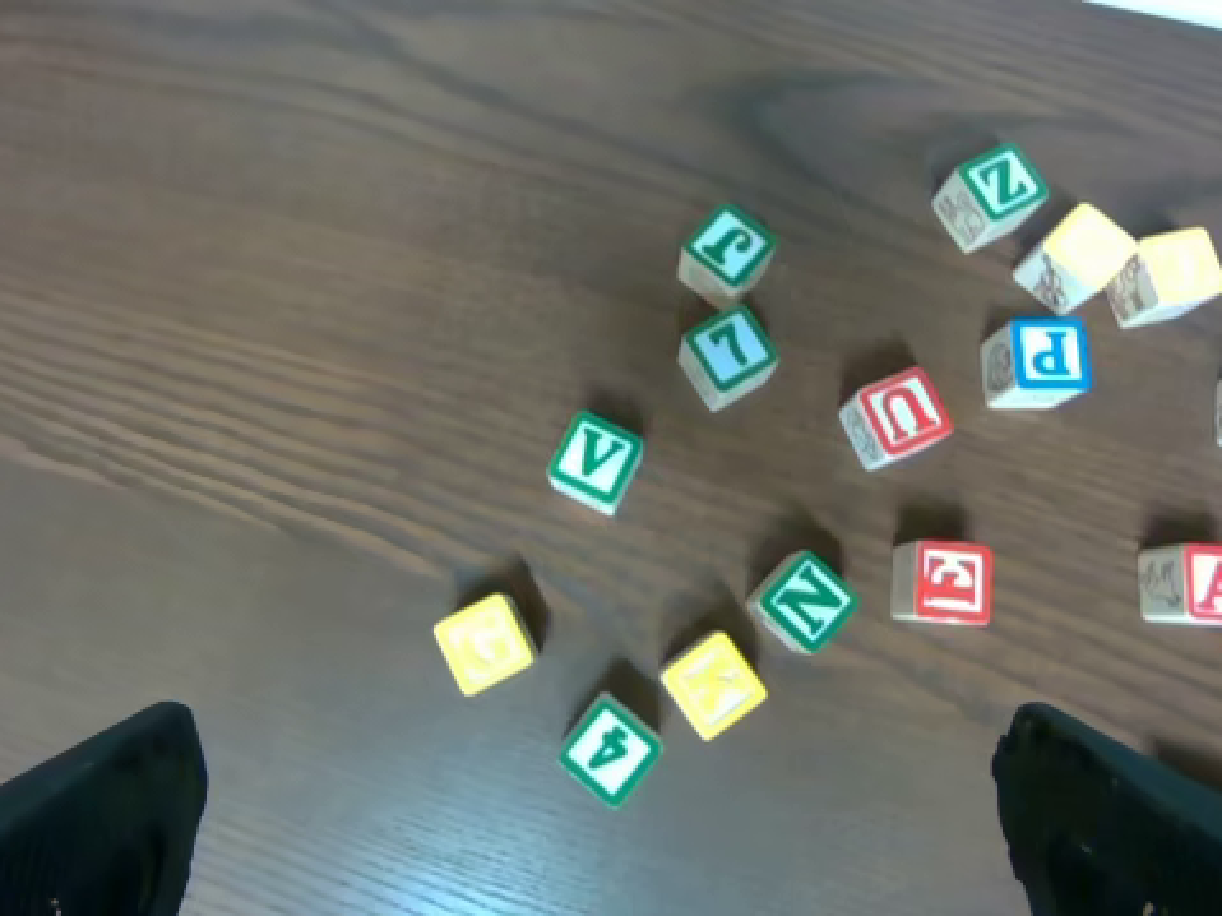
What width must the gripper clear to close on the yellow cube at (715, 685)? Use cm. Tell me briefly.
About 2.9 centimeters, judging by the image.
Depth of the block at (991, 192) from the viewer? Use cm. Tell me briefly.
The block at (991, 192) sits about 35.4 centimeters away.
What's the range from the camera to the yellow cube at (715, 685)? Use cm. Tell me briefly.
Depth: 31.6 centimeters.
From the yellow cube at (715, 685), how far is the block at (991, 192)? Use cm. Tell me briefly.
I get 23.9 centimeters.
